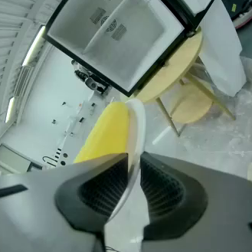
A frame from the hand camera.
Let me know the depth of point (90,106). 151.5 inches
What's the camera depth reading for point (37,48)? 110.2 inches
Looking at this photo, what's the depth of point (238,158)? 22.9 inches
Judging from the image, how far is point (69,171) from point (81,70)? 149.4 inches
